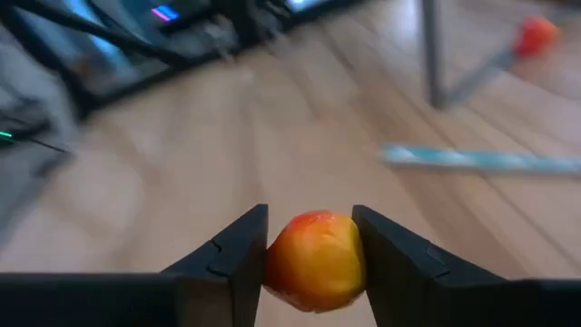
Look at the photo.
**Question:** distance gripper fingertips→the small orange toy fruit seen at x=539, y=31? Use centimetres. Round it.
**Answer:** 30

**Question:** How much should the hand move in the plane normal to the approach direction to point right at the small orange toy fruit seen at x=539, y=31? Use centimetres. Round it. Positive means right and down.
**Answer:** 22, -8

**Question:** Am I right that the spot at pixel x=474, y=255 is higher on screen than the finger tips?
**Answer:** no

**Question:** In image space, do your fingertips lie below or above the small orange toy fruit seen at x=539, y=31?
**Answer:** below

